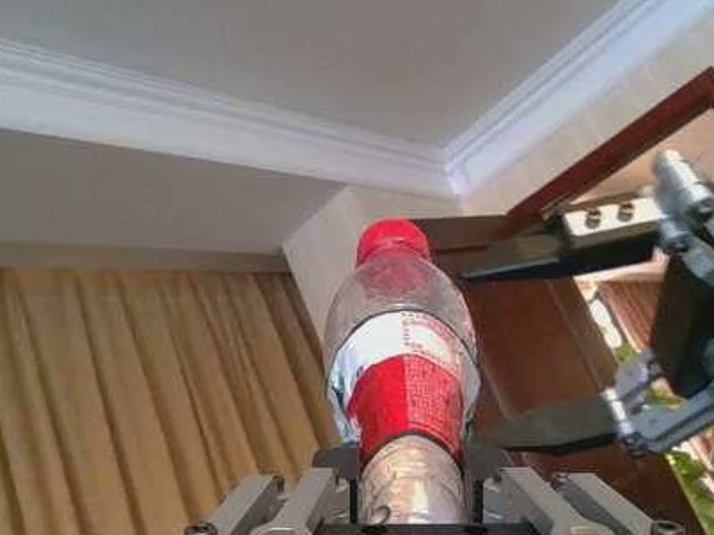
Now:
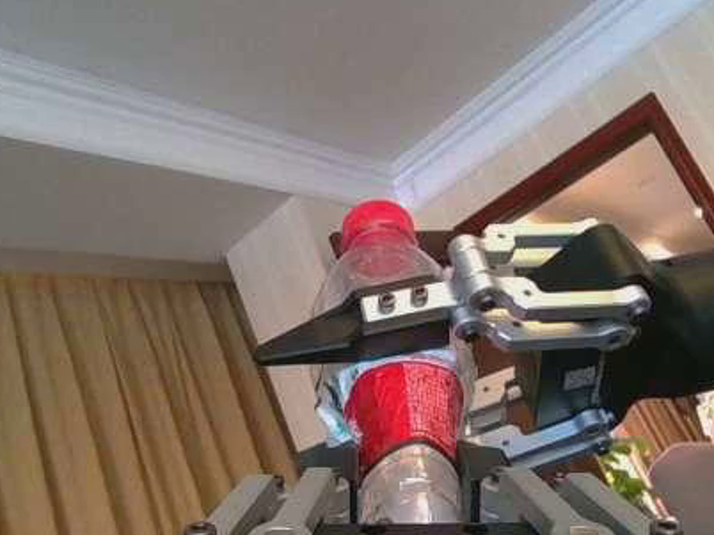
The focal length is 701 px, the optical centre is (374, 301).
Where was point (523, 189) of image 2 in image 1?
[578, 170]
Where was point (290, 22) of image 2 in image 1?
[342, 13]
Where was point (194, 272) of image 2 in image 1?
[251, 264]
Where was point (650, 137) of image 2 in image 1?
[710, 112]
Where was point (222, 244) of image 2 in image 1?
[279, 235]
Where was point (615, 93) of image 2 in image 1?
[672, 69]
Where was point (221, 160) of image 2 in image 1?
[276, 153]
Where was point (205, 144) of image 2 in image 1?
[260, 138]
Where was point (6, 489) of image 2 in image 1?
[82, 477]
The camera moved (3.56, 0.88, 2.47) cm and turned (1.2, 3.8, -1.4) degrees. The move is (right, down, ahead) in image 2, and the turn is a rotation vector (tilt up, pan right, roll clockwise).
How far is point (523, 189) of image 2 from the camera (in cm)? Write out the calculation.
In image 1: (578, 170)
Lens distortion: small
Without the rotation = (578, 170) rotated by (-1.2, -3.8, 1.4) degrees = (531, 192)
Shift in x = 531 − 523 = 8 px, too small to triangulate
Depth ≈ 278.4 cm
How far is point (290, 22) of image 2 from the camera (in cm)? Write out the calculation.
In image 1: (342, 13)
Lens distortion: small
Without the rotation = (342, 13) rotated by (-1.2, -3.8, 1.4) degrees = (303, 27)
Shift in x = 303 − 290 = 13 px
Pixels from centre = 303 − 374 = -71 px
Depth = (focal length × move right − pixels from centre × move ahead) ÷ shift = (701 × 3.56 − (-71) × 2.47) ÷ 13 = (2495.56 − (-175.37)) ÷ 13 = 2670.93 ÷ 13 = 205.5 cm
